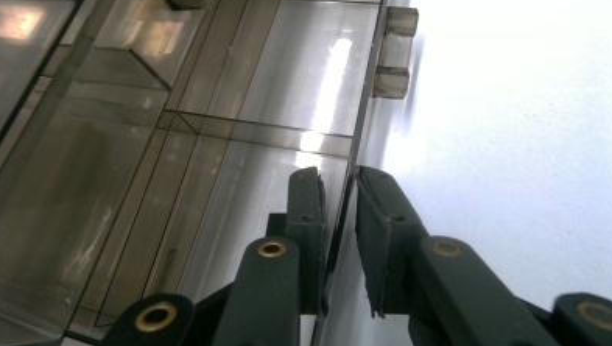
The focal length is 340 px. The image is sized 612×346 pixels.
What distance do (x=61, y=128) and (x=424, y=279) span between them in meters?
0.081

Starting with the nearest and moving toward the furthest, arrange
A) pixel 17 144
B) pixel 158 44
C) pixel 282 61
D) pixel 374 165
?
pixel 17 144 → pixel 158 44 → pixel 374 165 → pixel 282 61

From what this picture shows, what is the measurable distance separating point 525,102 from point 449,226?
0.052 meters

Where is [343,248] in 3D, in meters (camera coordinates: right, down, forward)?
(0.011, 0.022, 0.097)

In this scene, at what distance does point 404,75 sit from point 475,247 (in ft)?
0.201

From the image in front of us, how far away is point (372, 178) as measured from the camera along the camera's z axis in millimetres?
92

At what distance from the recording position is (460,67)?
0.127 metres

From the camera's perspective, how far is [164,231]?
11.1cm

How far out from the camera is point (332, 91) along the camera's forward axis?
5.05 inches

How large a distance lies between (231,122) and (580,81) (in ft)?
0.401

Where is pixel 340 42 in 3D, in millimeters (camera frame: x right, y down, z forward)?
(14, -53, 139)

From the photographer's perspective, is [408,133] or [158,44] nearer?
[158,44]

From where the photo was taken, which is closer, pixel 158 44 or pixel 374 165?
pixel 158 44

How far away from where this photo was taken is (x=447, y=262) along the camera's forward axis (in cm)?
6.3

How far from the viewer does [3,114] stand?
62mm

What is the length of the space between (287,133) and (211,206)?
3.6cm

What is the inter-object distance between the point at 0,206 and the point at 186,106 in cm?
7.9

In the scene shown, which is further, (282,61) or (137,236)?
(282,61)

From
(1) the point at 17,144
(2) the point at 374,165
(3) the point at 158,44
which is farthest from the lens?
(2) the point at 374,165

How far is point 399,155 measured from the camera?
12.0 centimetres

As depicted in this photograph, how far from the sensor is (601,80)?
11.5 cm

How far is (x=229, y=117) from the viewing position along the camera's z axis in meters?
0.126

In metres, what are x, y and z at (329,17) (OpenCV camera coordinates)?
(0.010, -0.066, 0.144)
